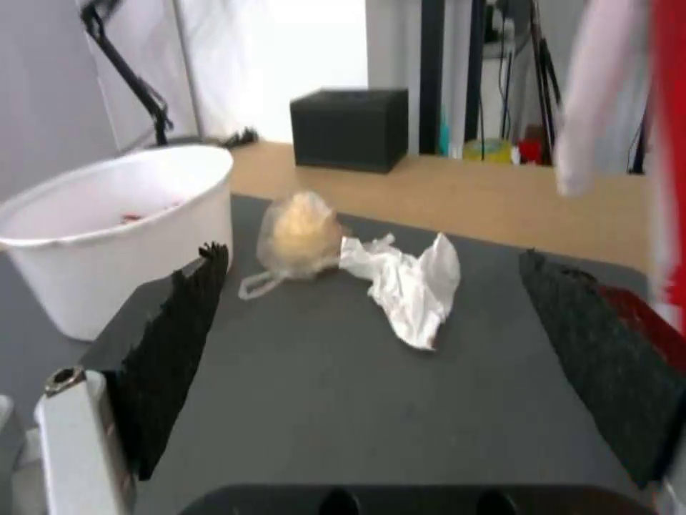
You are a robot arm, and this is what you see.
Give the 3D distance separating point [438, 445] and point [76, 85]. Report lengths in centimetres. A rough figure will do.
In the real scene, point [438, 445] and point [76, 85] are separated by 128 centimetres, point to point.
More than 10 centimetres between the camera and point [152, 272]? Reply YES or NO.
YES
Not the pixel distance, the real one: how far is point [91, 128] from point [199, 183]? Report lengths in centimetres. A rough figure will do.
In the real scene, point [91, 128] and point [199, 183] are separated by 90 centimetres, point to point.
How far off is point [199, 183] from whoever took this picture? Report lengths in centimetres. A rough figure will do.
From the viewpoint of this photo, point [199, 183] is 46 centimetres away.
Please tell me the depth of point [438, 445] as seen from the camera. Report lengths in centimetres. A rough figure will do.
From the viewpoint of this photo, point [438, 445] is 24 centimetres away.
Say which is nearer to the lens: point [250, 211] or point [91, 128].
Looking at point [250, 211] and point [91, 128], what sits nearer the lens is point [250, 211].
